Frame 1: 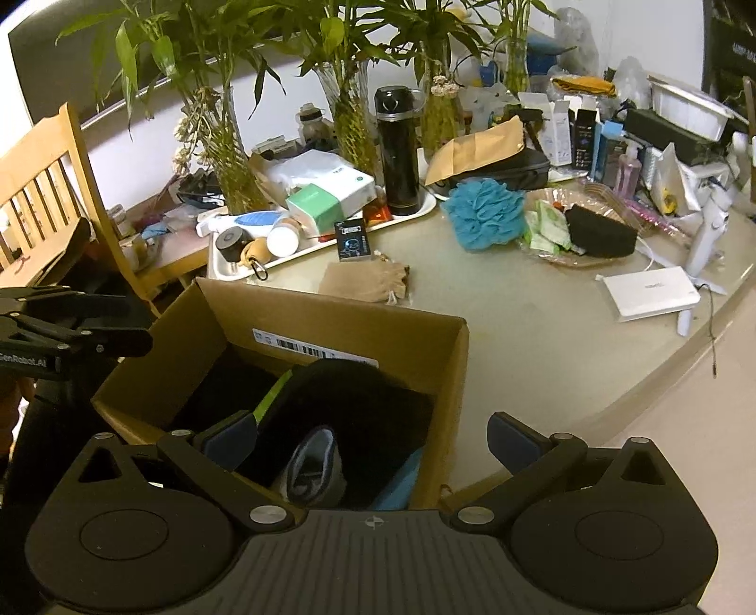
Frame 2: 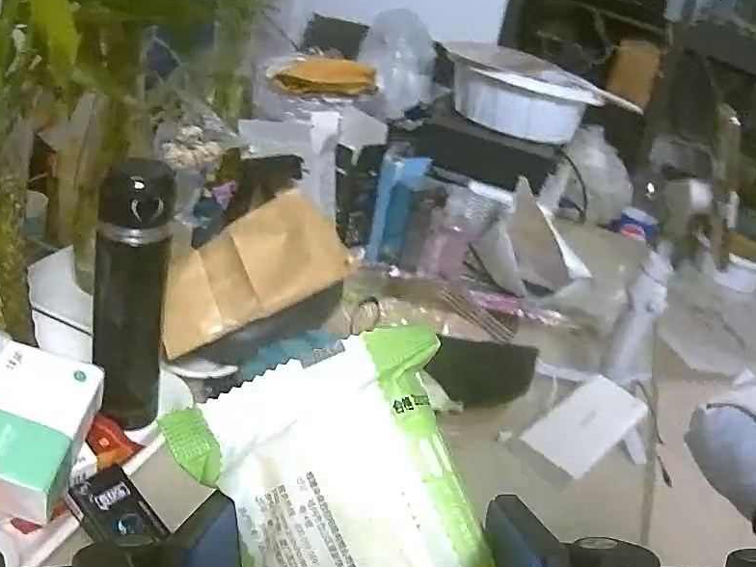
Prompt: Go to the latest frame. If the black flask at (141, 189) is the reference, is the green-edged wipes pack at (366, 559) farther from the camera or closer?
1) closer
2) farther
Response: 1)

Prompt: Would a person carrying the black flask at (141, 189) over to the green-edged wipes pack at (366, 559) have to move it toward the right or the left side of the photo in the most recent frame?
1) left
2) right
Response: 2)

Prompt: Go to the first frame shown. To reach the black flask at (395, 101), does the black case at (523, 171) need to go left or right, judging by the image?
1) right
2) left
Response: 2)

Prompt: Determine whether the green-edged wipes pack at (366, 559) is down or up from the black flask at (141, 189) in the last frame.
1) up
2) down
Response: 2)

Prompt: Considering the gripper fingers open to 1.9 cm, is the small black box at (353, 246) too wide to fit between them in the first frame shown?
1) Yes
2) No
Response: 1)

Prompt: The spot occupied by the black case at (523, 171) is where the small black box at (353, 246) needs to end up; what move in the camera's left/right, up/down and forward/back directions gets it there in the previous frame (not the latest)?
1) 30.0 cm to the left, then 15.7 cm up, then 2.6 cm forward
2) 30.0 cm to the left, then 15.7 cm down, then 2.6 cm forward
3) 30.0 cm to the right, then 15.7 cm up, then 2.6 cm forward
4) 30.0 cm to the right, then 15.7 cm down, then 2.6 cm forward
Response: 3)

